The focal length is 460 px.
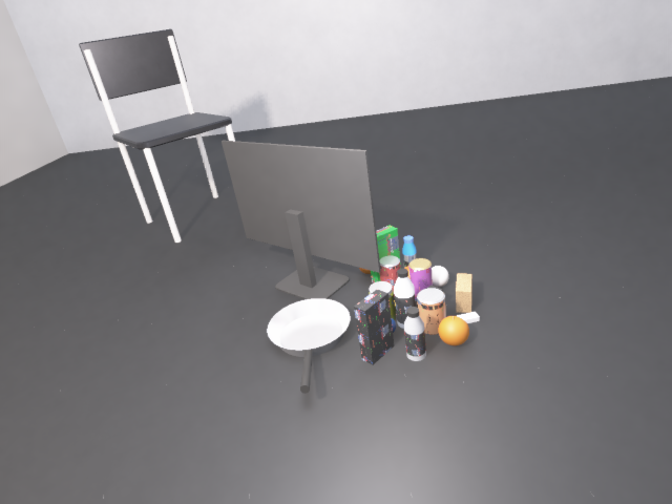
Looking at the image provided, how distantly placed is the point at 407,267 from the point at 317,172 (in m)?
0.43

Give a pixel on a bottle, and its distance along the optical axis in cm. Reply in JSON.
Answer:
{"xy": [403, 296], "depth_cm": 124.9}

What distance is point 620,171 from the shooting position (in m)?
2.06

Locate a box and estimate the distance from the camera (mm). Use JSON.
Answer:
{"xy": [463, 293], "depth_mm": 1295}

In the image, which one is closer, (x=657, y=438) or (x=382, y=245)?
(x=657, y=438)

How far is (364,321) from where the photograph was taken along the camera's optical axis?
1128 mm

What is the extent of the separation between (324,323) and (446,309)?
1.188 ft

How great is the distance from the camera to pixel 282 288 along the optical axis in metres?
1.57

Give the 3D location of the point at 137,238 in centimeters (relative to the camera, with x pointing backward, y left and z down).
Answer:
(-218.4, 94.6, -6.2)

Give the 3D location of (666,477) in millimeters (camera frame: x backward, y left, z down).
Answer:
(-824, -592, 404)

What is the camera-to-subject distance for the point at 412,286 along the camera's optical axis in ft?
4.11

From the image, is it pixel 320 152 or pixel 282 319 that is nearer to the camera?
pixel 320 152

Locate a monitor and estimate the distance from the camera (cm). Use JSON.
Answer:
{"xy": [307, 208], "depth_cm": 142.0}

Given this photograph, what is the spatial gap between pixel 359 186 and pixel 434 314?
15.64 inches

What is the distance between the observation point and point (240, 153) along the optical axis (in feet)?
4.92

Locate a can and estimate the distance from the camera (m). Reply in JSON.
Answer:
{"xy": [432, 309], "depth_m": 1.215}

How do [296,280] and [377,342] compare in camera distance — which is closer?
[377,342]

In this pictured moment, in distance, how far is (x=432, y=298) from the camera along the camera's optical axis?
1220mm

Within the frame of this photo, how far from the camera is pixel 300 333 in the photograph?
4.413 ft

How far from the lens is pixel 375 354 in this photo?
118.4cm

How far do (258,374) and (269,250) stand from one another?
0.73 meters
